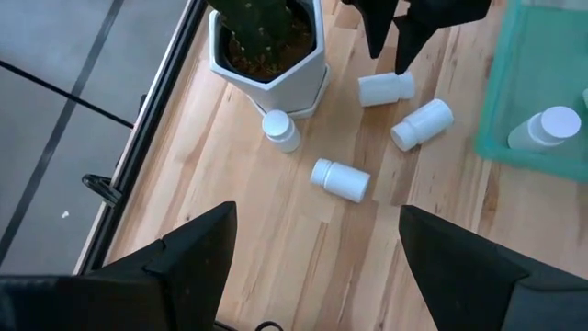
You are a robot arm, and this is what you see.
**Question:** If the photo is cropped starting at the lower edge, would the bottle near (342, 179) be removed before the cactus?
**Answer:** yes

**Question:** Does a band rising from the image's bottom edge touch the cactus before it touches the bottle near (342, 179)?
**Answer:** no

